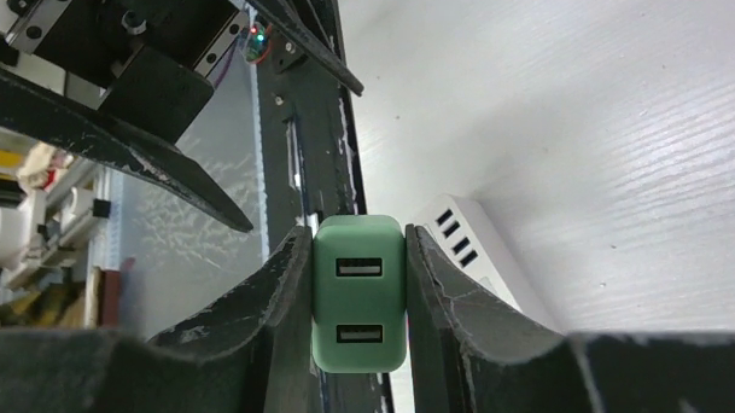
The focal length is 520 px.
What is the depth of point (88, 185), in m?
0.874
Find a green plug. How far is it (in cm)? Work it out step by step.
Position in the image: (360, 296)
Edges: (359, 215), (359, 372)
Apparent size = 372 − 215 = 157 px
Actual size ≈ 4.3 cm
Depth = focal length × actual size / apparent size = 520 × 4.3 / 157 = 14.2 cm
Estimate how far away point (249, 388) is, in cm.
6.2
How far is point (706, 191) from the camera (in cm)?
25.2
